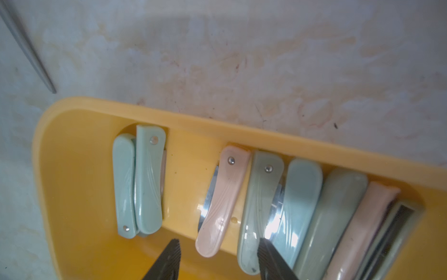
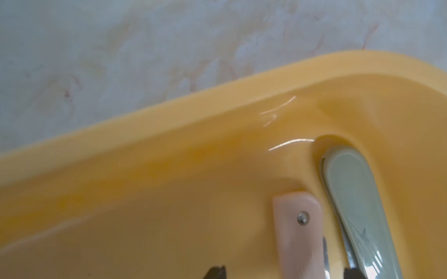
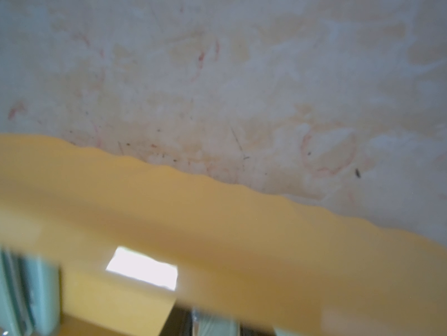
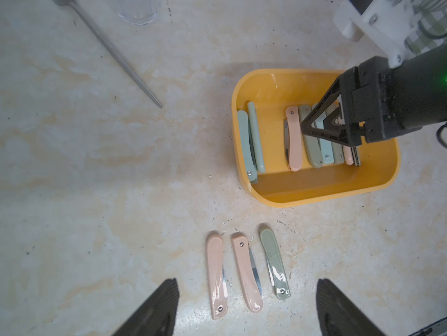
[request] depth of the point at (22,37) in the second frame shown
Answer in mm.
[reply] 113 millimetres
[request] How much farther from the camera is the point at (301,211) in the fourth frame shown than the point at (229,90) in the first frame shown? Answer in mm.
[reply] 160 millimetres
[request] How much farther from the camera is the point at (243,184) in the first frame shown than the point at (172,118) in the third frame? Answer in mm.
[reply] 49 millimetres
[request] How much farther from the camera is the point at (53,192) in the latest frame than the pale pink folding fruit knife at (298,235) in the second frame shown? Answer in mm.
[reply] 144 millimetres
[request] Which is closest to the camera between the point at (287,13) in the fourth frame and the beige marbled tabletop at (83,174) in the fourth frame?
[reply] the beige marbled tabletop at (83,174) in the fourth frame
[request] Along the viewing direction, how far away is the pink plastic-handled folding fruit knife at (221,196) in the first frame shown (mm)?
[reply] 126 millimetres
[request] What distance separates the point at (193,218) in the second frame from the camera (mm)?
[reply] 104 millimetres
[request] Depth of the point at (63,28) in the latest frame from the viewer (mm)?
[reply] 269 millimetres
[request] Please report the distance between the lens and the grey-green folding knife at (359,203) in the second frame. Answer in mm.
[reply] 98 millimetres
